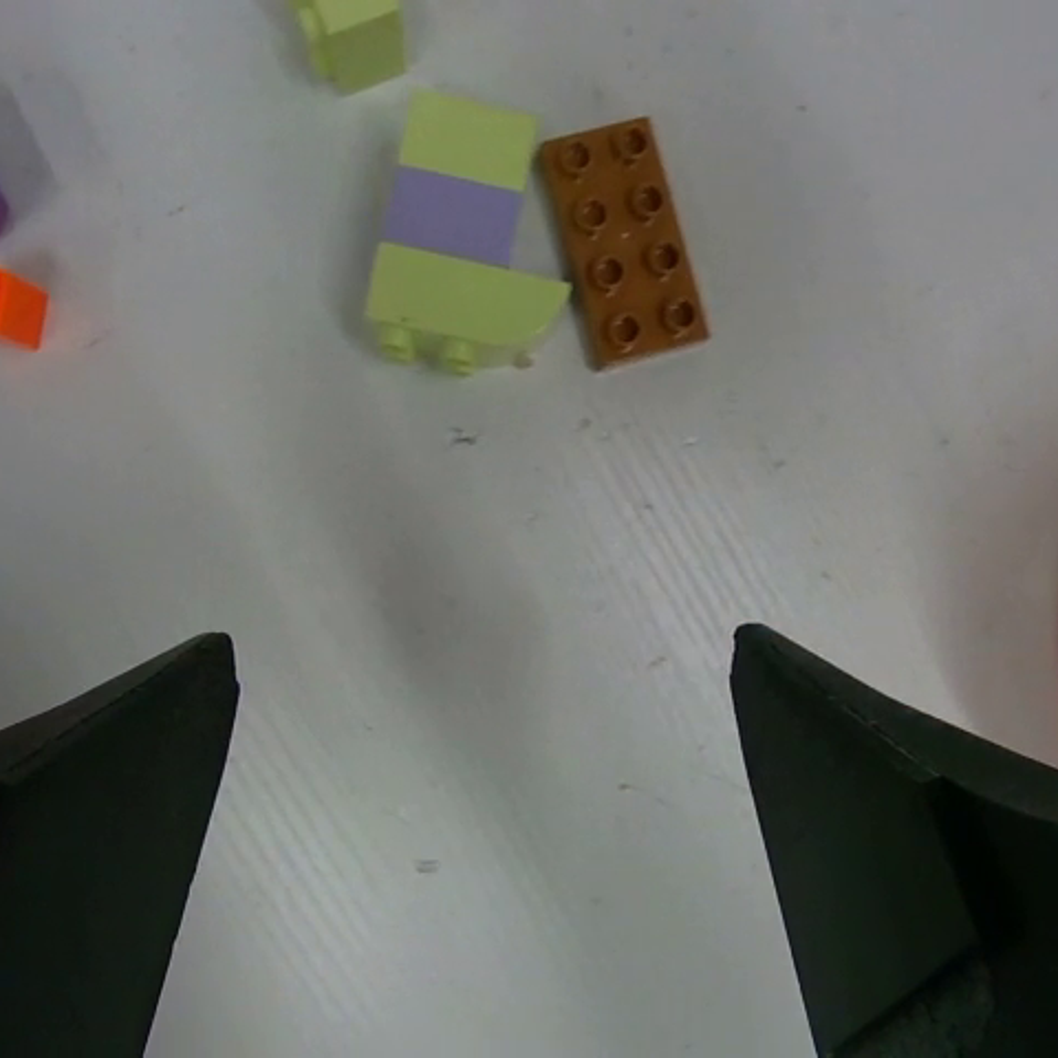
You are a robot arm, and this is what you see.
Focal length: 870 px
Operator: Is the small pale yellow-green plastic brick located at (457, 137) too wide for fingers limited to a 0.8 cm opening?
(A) Yes
(B) No
Robot: (A)
Operator: Hey, quick question: would the purple brick located at (444, 214) be too wide for the gripper if the fingers open to 3 cm?
(A) No
(B) Yes
Robot: (A)
